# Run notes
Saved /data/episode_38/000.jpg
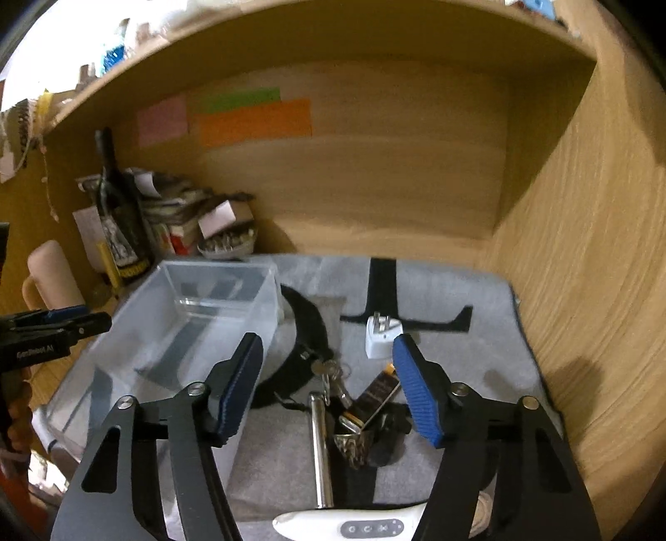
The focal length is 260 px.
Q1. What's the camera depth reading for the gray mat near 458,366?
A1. 23.5 cm.

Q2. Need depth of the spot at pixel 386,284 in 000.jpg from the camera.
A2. 35.5 cm.

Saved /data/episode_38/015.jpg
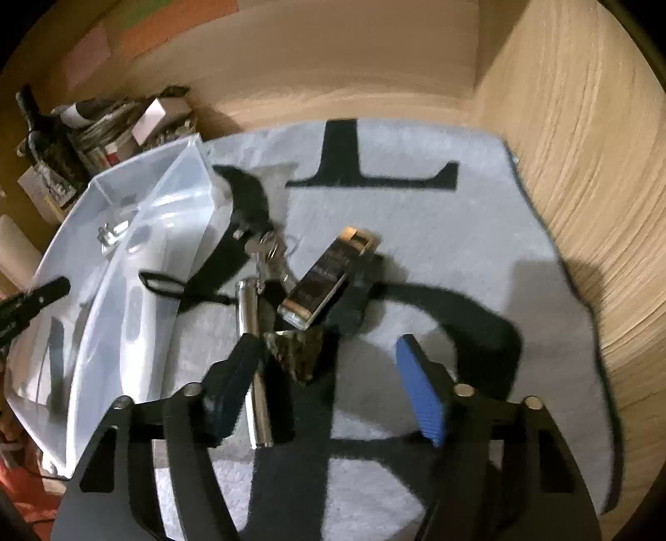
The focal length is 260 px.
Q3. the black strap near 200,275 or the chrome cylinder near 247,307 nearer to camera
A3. The chrome cylinder.

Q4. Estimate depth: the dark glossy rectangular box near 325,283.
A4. 15.9 cm.

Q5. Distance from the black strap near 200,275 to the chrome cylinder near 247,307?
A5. 6.4 cm.

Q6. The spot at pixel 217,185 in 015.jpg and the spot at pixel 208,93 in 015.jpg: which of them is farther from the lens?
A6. The spot at pixel 208,93 in 015.jpg.

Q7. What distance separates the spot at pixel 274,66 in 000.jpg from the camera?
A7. 29.3 cm.

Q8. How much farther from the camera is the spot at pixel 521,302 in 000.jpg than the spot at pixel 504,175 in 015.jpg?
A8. 6.9 cm.

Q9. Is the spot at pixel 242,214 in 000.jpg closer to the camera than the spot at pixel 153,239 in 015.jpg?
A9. No.

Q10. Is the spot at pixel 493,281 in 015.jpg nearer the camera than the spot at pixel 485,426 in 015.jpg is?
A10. No.

